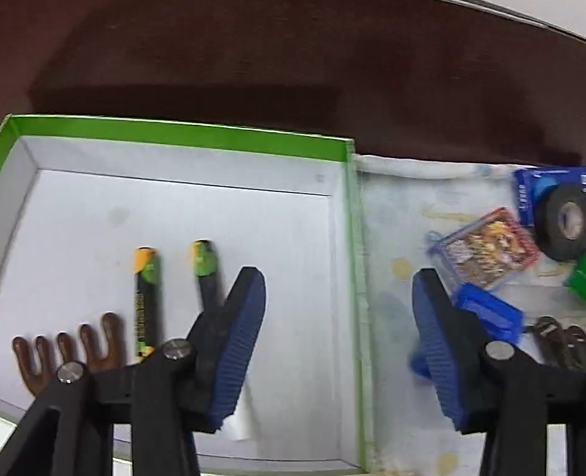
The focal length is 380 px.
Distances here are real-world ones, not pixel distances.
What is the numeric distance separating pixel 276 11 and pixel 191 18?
0.049 m

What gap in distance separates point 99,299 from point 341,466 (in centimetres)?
19.0

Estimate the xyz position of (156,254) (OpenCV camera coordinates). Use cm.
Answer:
(-9.8, 1.4, 26.0)

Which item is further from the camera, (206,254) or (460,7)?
(206,254)

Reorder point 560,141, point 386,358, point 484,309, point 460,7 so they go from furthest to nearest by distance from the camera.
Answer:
1. point 560,141
2. point 386,358
3. point 484,309
4. point 460,7

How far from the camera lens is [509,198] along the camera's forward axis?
0.315 m

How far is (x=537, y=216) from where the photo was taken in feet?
0.938

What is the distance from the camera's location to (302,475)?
0.555ft

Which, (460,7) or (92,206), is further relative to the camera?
(92,206)

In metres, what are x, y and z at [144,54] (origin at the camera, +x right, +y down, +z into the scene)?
(-0.096, -0.108, 0.201)

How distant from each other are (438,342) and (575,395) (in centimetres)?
3.8

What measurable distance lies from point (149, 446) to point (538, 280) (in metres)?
0.325

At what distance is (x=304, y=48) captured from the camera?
0.671 ft

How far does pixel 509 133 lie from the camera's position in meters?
0.268

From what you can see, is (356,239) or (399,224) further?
(399,224)

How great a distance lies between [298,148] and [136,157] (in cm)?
11.8

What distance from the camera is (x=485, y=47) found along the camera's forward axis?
19.7 centimetres

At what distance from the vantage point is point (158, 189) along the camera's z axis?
0.933 feet

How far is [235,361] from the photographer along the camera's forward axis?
0.088 metres

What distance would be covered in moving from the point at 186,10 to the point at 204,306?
0.593 feet

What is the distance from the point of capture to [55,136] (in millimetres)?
232

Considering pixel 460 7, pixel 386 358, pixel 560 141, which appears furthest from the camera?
pixel 560 141

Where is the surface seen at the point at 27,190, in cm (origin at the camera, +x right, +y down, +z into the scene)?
(-22.7, -3.0, 26.2)
